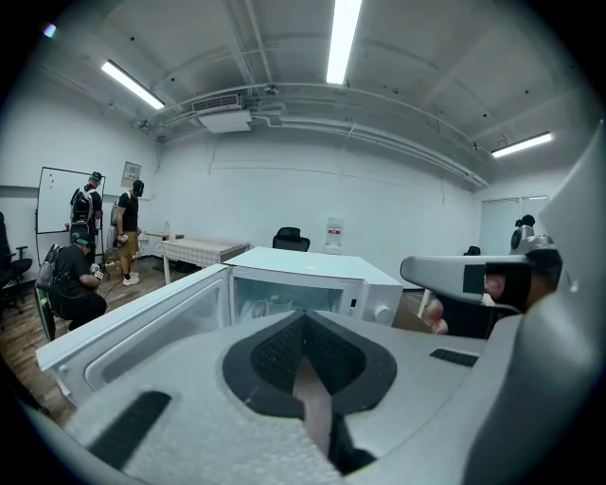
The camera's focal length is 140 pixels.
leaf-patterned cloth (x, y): No leaf-patterned cloth visible.
the spot at pixel [345, 138] distance to camera: 237 cm.
the spot at pixel [389, 174] observed depth: 243 cm.
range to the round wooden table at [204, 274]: Can't see any round wooden table.
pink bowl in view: No.
